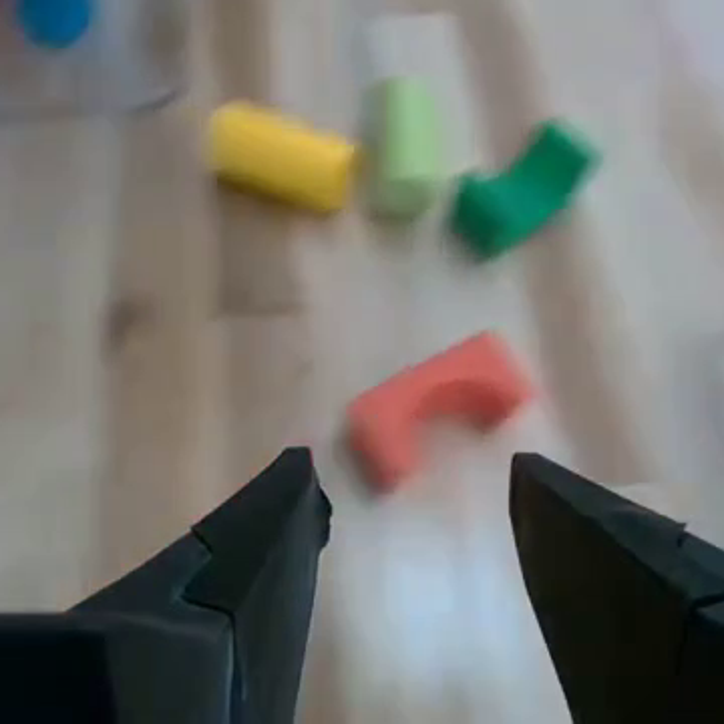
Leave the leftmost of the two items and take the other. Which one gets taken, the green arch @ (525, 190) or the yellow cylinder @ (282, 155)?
the green arch
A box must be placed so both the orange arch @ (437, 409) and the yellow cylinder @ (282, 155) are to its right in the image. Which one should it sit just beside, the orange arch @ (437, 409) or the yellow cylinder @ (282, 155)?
the yellow cylinder
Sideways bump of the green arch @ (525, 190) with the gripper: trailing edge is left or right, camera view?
left
